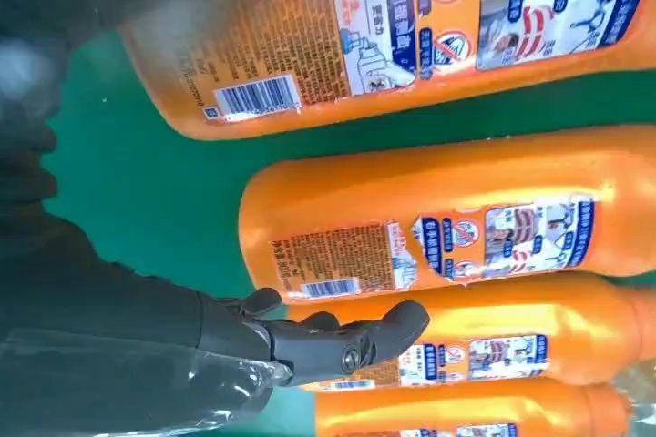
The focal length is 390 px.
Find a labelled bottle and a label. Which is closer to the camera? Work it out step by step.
Labelled bottle: at (539, 407), depth ~ 32.2 cm
Label: at (509, 357), depth ~ 26.2 cm
Compare the depths: 26.2 < 32.2
Answer: label
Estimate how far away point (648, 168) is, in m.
0.178
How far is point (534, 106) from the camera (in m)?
0.210
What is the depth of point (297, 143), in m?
0.239
